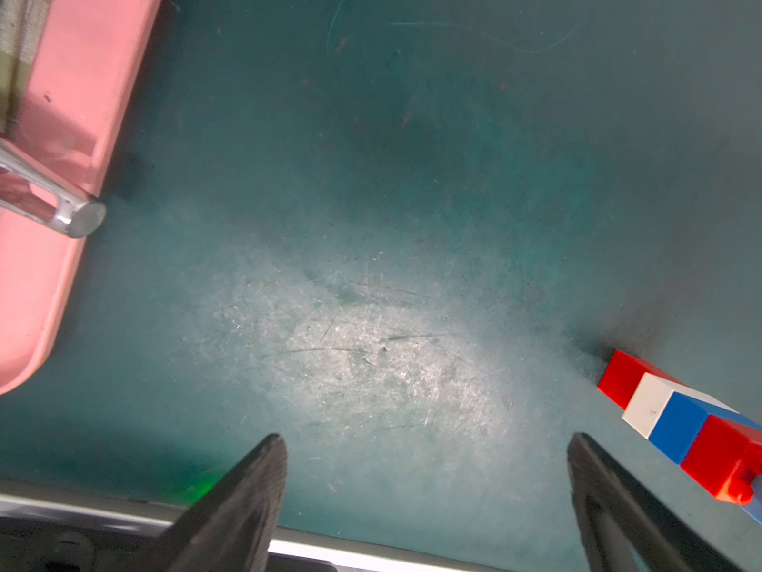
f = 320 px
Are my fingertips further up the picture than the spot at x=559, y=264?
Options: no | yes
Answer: no
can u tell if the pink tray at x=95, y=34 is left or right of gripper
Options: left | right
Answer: left
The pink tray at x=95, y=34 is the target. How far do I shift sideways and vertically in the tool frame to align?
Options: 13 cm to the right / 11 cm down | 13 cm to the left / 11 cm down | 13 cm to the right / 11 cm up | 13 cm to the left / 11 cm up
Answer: 13 cm to the left / 11 cm up
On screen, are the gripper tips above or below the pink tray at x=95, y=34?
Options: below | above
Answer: below
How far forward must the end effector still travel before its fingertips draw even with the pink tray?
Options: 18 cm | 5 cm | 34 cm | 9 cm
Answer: 9 cm
